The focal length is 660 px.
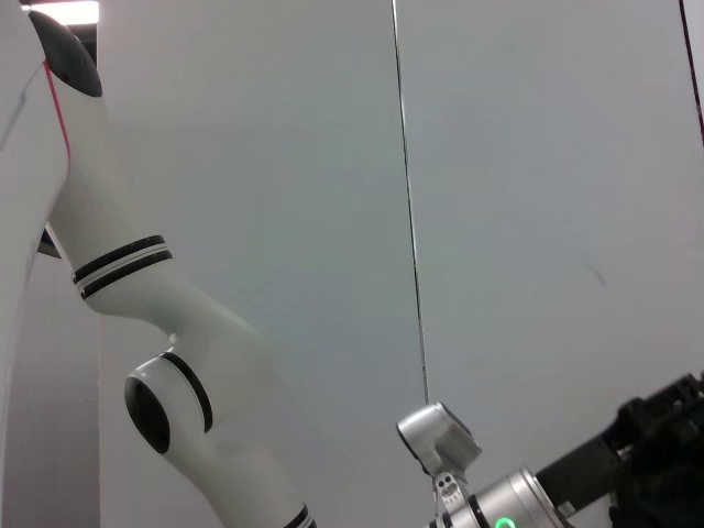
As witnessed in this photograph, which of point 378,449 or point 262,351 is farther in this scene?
point 378,449

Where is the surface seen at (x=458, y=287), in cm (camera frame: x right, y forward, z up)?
(13.0, 87.6, -2.9)

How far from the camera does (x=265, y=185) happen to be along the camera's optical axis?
90.5 centimetres

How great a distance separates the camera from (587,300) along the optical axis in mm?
863

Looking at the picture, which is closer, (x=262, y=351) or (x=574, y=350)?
(x=262, y=351)

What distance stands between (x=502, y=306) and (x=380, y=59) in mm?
377

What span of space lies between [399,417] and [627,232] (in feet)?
1.25

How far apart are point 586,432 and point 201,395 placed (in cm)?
54.3

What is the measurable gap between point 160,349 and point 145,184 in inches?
8.79

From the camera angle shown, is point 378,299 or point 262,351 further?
point 378,299

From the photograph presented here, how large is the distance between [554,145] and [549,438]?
38.1 centimetres

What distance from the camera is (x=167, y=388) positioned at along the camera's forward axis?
481 mm

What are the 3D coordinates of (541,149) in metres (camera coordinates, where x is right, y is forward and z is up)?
(0.244, 0.894, 0.156)

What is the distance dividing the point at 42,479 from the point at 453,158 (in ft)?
3.81

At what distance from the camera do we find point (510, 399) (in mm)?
852

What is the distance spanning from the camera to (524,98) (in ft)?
2.97

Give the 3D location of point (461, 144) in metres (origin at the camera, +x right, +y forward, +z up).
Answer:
(0.138, 0.902, 0.164)

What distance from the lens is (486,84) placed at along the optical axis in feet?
2.99

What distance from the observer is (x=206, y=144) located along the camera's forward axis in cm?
91.4

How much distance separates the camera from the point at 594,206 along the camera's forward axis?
2.881 feet

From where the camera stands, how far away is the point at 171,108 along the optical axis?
92.1cm
